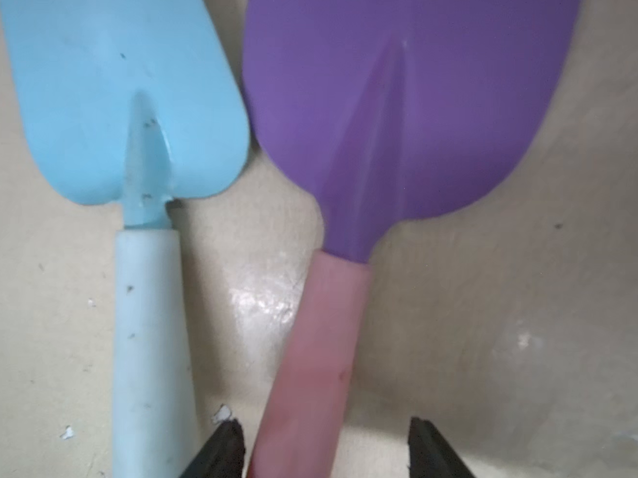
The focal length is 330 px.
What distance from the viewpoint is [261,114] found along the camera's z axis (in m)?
0.090

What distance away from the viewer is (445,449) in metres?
0.078

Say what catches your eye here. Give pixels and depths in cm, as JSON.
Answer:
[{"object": "blue shovel", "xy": [114, 93], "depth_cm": 10.2}, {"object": "purple shovel", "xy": [392, 119], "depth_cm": 8.6}]

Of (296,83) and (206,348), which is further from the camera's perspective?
(206,348)

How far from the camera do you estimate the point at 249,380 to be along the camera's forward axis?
0.385 feet

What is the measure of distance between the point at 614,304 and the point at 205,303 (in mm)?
122

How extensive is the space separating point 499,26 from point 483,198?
37 millimetres

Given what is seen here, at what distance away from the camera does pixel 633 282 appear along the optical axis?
83mm

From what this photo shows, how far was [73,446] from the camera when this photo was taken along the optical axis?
0.148 meters

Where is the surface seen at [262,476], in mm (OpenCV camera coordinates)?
(-15, 58, 84)

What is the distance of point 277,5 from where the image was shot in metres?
0.083

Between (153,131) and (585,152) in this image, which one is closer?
(585,152)

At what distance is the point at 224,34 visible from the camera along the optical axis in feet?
0.311

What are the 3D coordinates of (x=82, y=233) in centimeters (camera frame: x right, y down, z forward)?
(-8.6, -0.2, 12.1)

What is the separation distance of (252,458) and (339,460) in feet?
0.139

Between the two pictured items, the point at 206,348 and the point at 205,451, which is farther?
the point at 206,348

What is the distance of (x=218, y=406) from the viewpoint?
0.123 meters

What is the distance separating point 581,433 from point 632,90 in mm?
88
